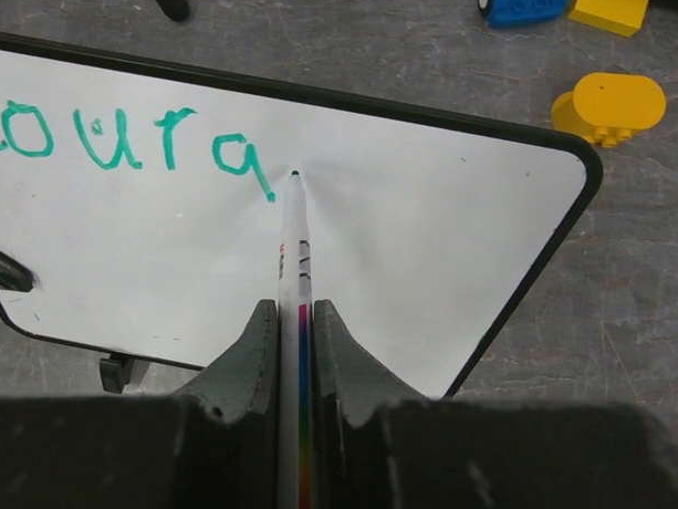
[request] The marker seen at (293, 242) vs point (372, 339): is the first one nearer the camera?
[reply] Yep
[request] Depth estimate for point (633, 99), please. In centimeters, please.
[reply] Somewhere near 34.2 centimeters.
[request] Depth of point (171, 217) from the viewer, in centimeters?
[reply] It's roughly 22.5 centimeters from the lens.
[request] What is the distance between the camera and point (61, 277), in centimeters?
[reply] The camera is 26.2 centimeters from point (61, 277).
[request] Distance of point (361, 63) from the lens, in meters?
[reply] Approximately 0.366 meters.
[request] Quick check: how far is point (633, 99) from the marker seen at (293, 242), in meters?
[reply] I get 0.304 meters.
